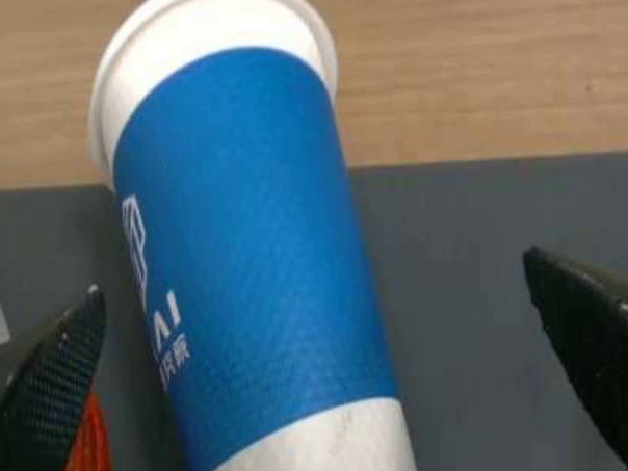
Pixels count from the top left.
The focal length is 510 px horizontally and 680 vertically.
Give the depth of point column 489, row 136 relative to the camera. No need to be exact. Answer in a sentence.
The range from the camera to point column 489, row 136 is 27 cm.
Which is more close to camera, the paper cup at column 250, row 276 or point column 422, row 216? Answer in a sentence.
Comparing how far the paper cup at column 250, row 276 and point column 422, row 216 are from the camera, the nearer is the paper cup at column 250, row 276.
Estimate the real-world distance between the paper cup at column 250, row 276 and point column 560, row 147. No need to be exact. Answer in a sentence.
From the paper cup at column 250, row 276 to point column 560, row 147 it is 20 cm.
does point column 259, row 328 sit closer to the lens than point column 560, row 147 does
Yes
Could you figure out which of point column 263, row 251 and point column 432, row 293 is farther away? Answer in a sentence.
Between point column 263, row 251 and point column 432, row 293, the object deeper in the scene is point column 432, row 293.
